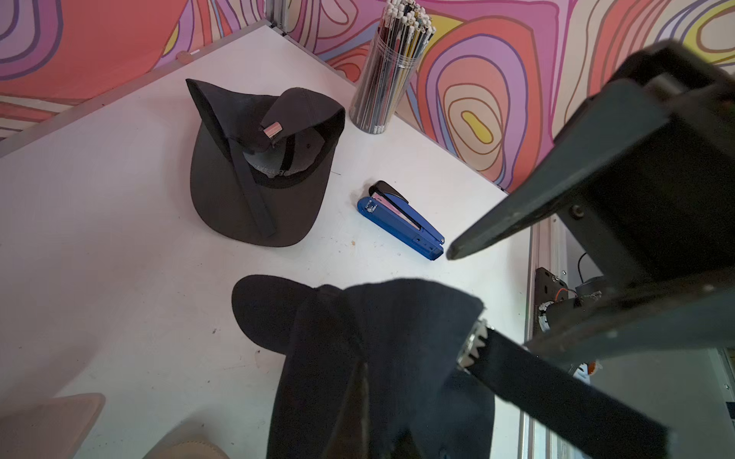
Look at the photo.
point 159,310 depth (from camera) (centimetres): 27.4
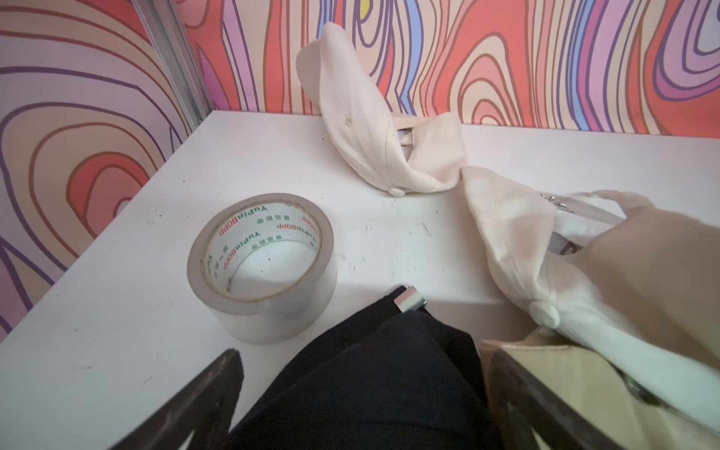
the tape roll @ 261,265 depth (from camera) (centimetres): 21.4
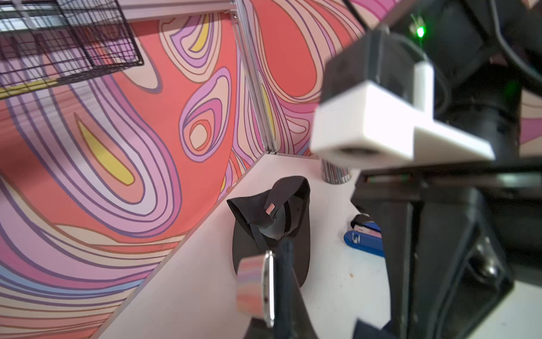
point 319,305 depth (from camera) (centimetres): 33.2
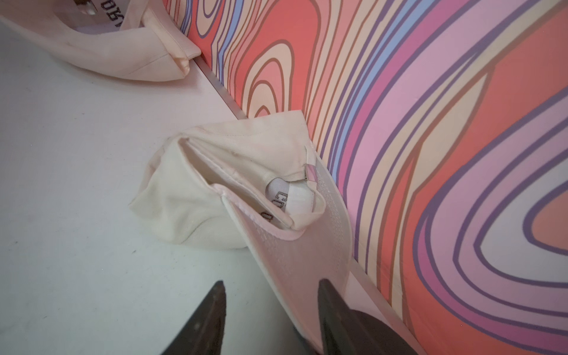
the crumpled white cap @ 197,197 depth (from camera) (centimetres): 12.5
